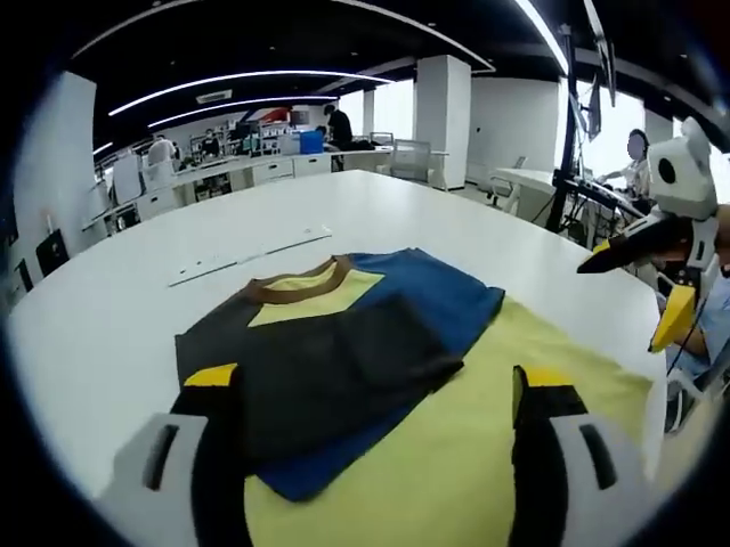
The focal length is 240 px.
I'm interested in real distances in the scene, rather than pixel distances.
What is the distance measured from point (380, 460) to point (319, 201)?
587 mm

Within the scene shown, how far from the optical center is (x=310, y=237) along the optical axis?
0.399 metres

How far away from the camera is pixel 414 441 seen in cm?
12.8

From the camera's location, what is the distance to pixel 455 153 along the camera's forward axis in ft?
13.037

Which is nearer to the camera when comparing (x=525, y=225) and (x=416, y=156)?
(x=525, y=225)

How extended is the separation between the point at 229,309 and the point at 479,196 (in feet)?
14.330

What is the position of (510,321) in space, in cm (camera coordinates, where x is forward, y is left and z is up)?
(22.3, -14.4, -5.8)

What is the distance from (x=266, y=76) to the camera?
394.7 cm

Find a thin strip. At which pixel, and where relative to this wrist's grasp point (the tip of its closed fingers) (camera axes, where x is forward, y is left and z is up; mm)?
(251, 253), offset (226, 196, 73)

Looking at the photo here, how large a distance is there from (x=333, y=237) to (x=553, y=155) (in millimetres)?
4763

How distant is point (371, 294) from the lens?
10.27 inches

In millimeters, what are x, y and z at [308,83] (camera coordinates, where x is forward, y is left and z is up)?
(5095, 1870, 5158)

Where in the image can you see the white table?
(104,331)

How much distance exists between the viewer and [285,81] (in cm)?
458.8

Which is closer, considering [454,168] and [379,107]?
[454,168]

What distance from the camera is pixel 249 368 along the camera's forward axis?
0.167 metres

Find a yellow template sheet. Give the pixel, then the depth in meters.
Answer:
(502,445), 0.116 meters

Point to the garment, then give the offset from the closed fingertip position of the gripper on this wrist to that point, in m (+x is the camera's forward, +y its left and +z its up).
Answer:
[343, 353], offset (0.066, 0.023, -0.021)

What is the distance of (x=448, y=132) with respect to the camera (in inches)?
144.55

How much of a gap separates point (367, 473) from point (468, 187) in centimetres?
512.2

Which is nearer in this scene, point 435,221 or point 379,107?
point 435,221
